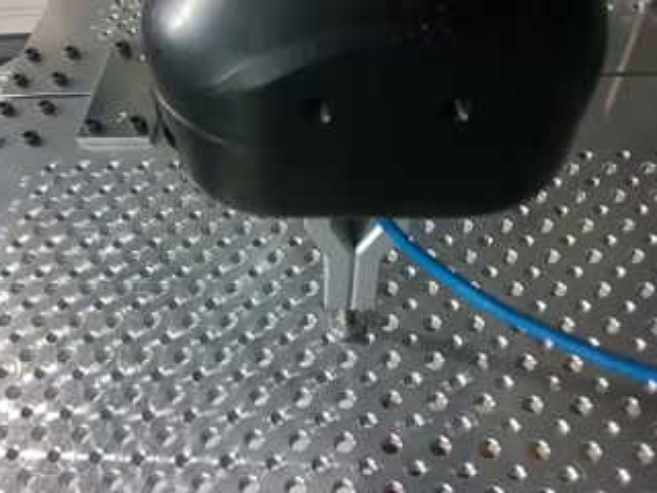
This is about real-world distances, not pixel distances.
The vector from the point at (549,305) to the point at (479,362) has a length of 45 millimeters.
The vector from the point at (610,42) to the point at (655,218) has a length of 150 millimeters.
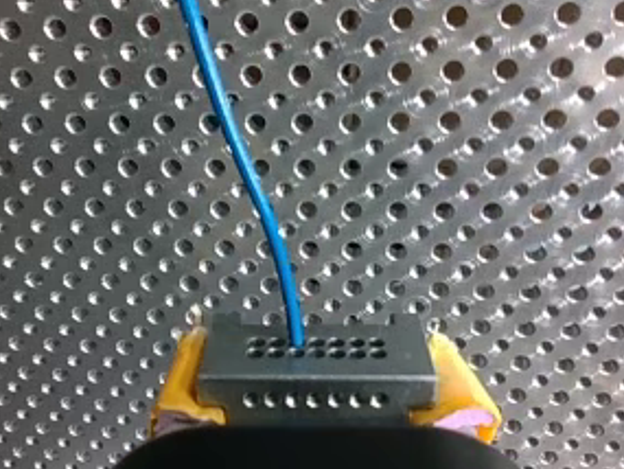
The vector from the grey connector located at (316,360) to the point at (38,327) has a length of 275 millimeters.
The vector from the point at (88,358) to the point at (9,14) has a length of 173 millimeters.
